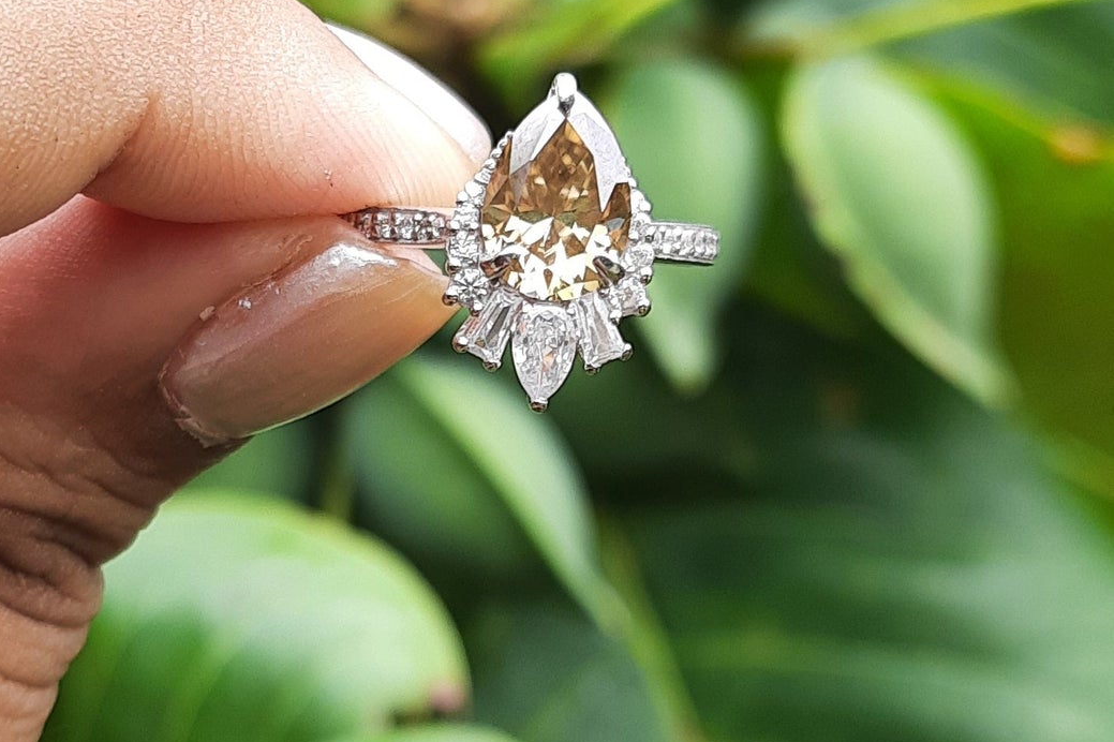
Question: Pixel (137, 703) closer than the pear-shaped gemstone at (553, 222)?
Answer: nope

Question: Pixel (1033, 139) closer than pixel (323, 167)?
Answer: nope

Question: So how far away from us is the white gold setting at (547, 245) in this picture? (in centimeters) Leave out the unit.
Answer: 13.2

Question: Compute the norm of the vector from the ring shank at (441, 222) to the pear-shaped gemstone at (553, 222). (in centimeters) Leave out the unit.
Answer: 0.7

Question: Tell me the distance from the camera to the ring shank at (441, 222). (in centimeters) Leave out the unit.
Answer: 12.9

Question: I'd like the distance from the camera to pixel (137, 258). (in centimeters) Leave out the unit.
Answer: 13.0

